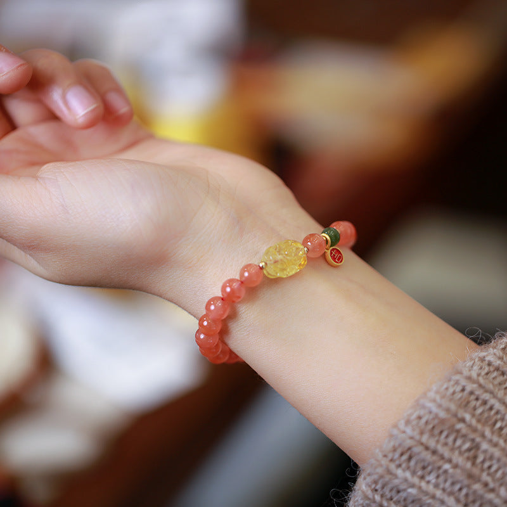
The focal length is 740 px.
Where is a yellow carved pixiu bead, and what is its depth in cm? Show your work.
Pixel: (284, 259)
Edge pixels: (263, 268), (305, 250)
Apparent size = sqrt((305 - 263)^2 + (268 - 250)^2) = 46 px
Real size: about 1.4 cm
Distance = focal length * real size / apparent size = 740 * 1.4 / 46 = 22.5 cm
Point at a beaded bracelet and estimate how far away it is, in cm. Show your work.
Pixel: (272, 269)
Edge pixels: (195, 340), (348, 222)
Apparent size = sqrt((348 - 195)^2 + (340 - 222)^2) = 193 px
Real size: about 6.0 cm
Distance = focal length * real size / apparent size = 740 * 6.0 / 193 = 23.0 cm
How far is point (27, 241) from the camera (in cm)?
23.3
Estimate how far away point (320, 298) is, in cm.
23.0
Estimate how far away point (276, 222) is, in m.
0.249
